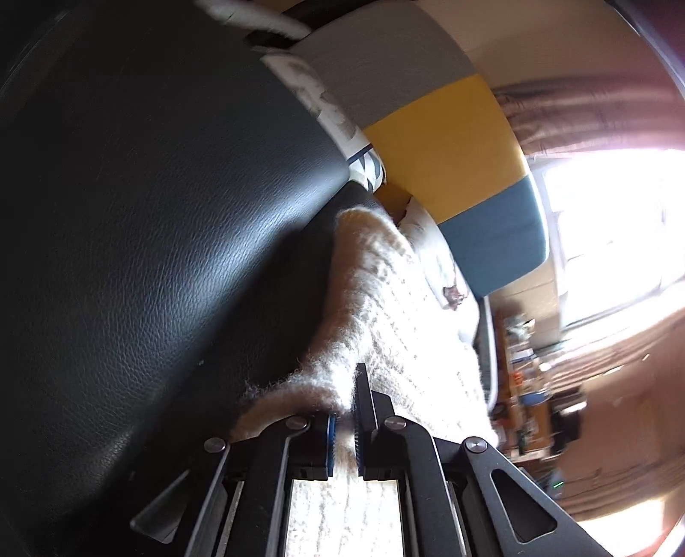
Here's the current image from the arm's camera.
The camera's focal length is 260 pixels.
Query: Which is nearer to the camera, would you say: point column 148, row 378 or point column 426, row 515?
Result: point column 426, row 515
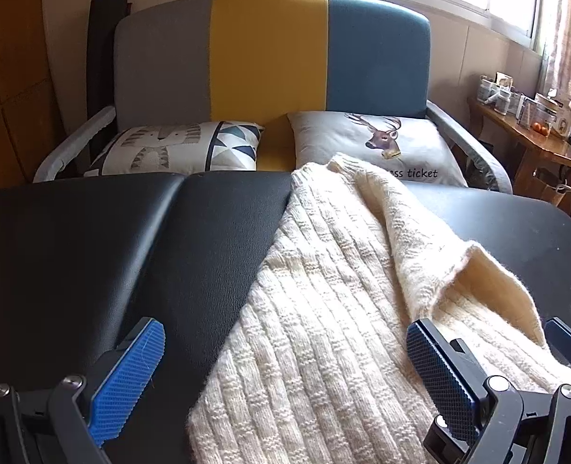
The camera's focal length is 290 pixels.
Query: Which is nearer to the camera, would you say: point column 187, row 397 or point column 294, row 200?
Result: point column 187, row 397
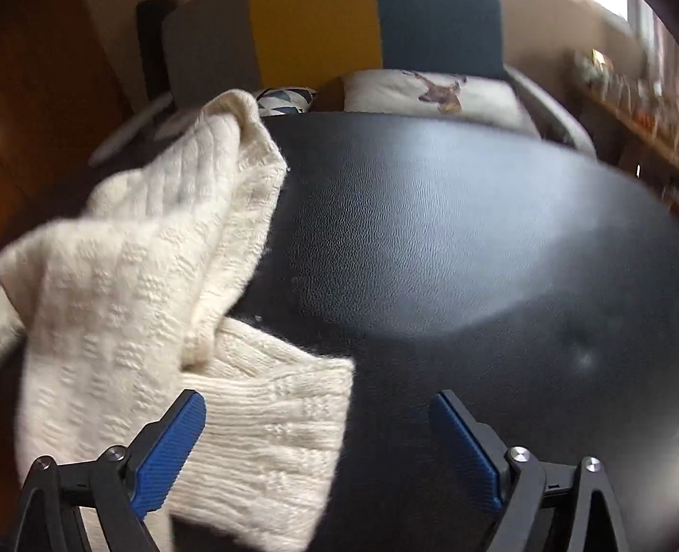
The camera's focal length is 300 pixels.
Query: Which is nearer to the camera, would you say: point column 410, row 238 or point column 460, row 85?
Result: point column 410, row 238
